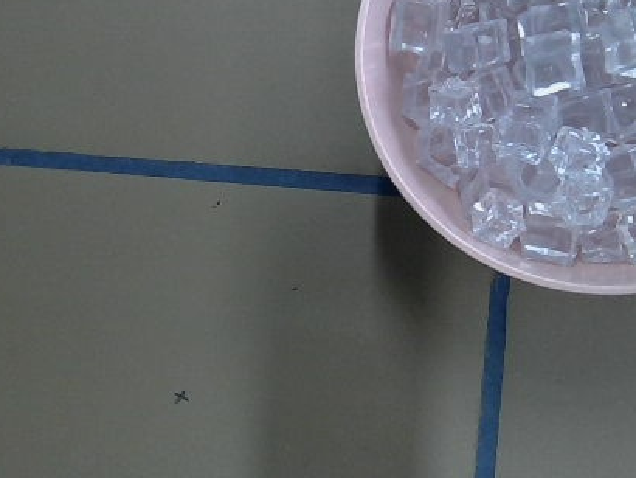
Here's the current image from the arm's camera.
Pixel (385,357) and pixel (501,2): distance, in inches? Round it. Reply in plain English. -> I'd say 8in.
What is the distance between pixel (539,432) and pixel (287,335), measured point to point, in inches? Round it. Reply in plain English. -> roughly 6in
Between pixel (532,72) and pixel (210,213), what's the distance, in inches? Round it. Reply in plain English. -> Best guess: 8in.
